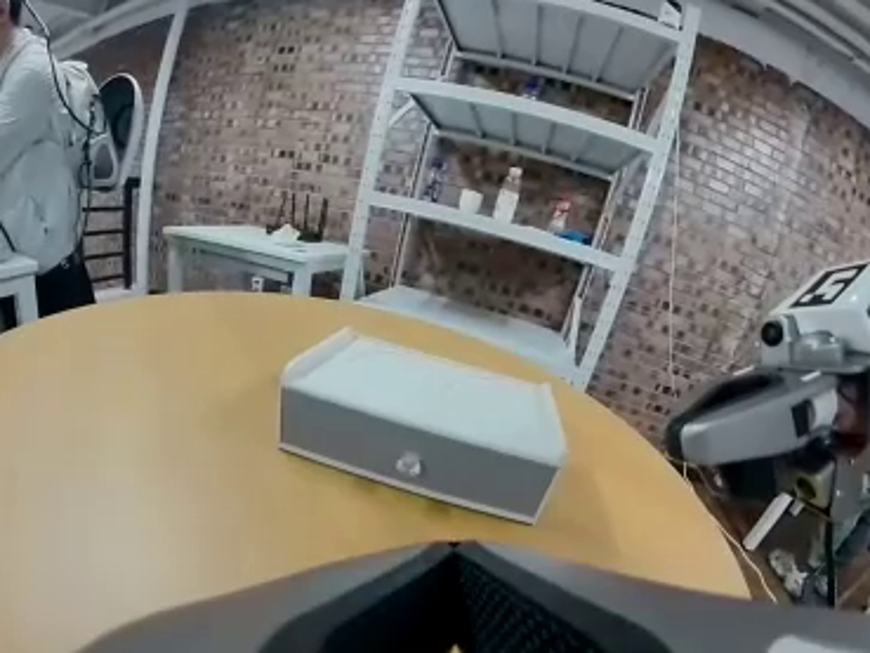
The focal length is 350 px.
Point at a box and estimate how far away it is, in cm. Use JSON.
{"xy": [423, 430], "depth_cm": 29.0}
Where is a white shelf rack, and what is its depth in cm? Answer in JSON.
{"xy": [498, 222], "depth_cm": 116.6}
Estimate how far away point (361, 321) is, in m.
0.733
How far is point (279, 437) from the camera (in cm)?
30.7
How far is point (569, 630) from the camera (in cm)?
5.9
